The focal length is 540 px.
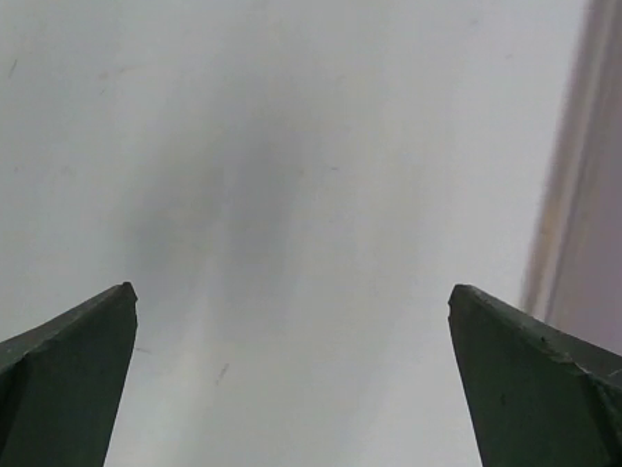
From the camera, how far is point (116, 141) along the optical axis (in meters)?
0.25

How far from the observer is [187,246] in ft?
0.86

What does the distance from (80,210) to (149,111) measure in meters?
0.06

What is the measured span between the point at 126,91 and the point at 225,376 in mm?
147

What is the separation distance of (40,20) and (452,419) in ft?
0.98

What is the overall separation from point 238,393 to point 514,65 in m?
0.24

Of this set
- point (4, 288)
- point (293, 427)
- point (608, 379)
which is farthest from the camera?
point (293, 427)

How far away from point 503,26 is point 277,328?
214 millimetres

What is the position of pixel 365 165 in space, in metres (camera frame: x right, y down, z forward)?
(0.029, -0.036, 0.290)

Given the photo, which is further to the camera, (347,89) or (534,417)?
(347,89)

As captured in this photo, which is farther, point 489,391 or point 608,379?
point 489,391

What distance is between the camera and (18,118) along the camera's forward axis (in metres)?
0.24

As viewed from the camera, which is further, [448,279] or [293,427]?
[448,279]

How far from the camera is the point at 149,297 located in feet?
0.85

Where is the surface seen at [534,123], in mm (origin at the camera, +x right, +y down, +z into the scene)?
(132, -65, 322)

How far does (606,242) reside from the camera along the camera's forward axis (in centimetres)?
35.7

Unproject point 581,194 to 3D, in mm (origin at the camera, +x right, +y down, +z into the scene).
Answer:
(177, -26, 358)

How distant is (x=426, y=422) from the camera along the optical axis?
308 mm

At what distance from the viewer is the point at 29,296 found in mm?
241

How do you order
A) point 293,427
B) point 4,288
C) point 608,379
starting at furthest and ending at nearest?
point 293,427
point 4,288
point 608,379

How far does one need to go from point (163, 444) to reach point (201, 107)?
16.6 centimetres

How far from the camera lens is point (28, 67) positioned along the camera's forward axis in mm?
237

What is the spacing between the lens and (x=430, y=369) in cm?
30.8
